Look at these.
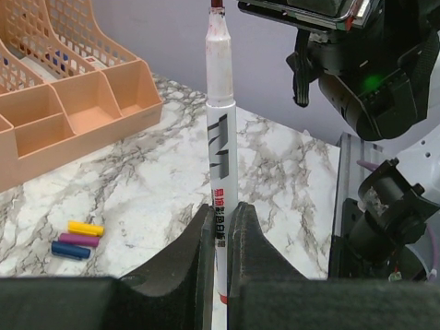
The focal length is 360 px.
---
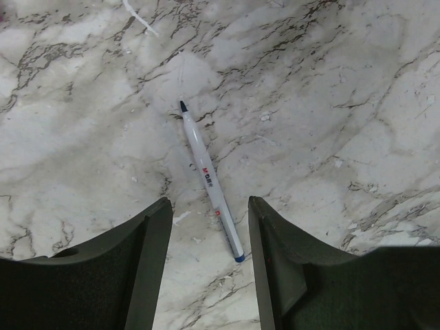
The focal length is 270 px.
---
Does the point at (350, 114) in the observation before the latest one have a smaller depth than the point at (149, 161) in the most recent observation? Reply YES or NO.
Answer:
NO
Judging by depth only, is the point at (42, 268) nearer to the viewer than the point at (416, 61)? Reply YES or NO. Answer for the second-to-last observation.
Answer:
NO
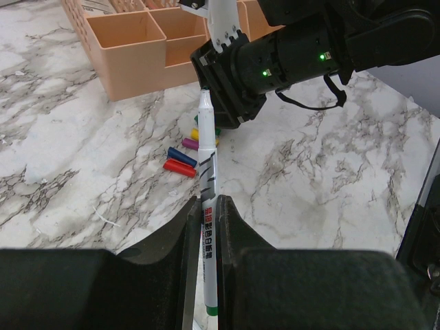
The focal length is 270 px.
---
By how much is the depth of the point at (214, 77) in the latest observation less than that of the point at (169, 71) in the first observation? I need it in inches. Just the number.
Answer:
19.2
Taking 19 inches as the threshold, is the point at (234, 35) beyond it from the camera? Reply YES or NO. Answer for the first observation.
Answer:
YES
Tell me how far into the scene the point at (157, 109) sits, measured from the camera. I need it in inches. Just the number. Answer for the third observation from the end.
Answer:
23.8
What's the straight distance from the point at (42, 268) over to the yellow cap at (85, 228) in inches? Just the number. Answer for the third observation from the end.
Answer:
2.4
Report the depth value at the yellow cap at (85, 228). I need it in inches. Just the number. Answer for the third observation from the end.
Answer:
17.0
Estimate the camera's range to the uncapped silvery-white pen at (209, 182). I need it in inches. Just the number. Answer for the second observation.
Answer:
7.2
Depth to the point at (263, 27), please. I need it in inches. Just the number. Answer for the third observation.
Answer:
20.0
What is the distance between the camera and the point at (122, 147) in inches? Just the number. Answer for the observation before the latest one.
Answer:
6.8
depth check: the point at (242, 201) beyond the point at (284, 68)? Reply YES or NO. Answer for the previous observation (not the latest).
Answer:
YES
